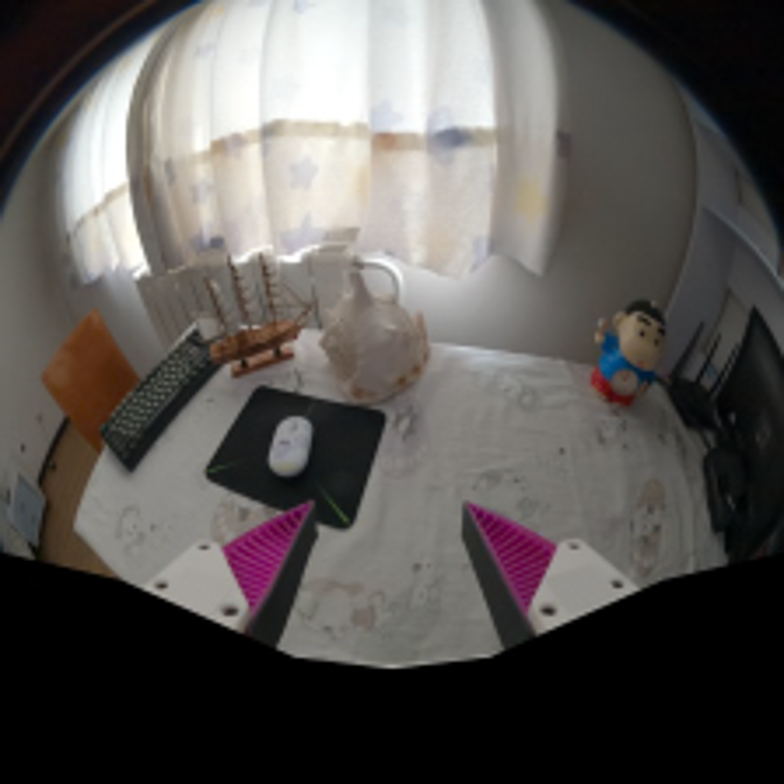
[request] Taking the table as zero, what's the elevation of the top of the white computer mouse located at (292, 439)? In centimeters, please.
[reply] 3.3cm
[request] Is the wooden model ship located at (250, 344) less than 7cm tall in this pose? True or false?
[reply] False
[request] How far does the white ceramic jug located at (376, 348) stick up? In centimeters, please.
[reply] 14.9cm
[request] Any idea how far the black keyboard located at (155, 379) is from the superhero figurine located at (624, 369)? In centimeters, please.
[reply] 92.3cm
